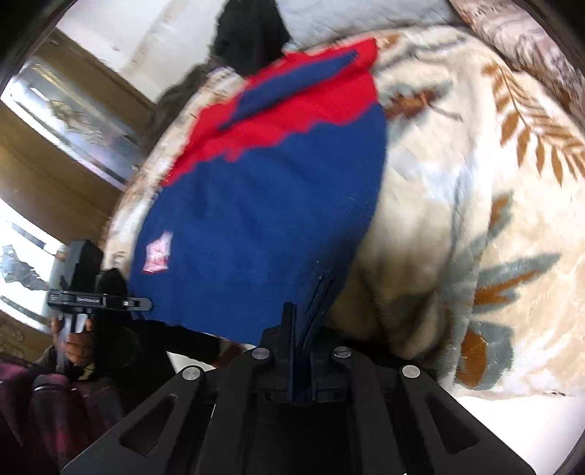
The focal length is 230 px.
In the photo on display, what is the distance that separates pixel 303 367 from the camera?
83 mm

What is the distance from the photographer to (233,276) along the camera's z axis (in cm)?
16.7

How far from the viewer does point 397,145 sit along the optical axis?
125 millimetres

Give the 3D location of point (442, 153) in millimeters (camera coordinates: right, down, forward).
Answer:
(81, -55, 98)

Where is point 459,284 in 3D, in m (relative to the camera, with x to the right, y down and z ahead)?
(0.074, 0.015, 0.082)

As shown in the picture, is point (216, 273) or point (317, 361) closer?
point (317, 361)

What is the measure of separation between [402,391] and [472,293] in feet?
0.176

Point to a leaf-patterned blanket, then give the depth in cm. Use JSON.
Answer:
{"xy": [475, 204], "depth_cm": 8.0}

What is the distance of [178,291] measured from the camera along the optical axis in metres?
0.200

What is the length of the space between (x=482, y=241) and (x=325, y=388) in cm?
8.8

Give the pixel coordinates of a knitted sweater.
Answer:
(255, 219)

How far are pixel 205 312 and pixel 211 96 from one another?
2.398 ft

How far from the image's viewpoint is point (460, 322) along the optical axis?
0.081 metres

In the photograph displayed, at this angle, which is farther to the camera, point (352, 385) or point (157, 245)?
point (157, 245)

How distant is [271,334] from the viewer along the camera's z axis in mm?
95

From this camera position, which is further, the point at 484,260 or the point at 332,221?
the point at 332,221

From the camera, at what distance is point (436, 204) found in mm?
96

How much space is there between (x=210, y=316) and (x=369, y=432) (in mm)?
157

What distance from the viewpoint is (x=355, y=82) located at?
0.195 m
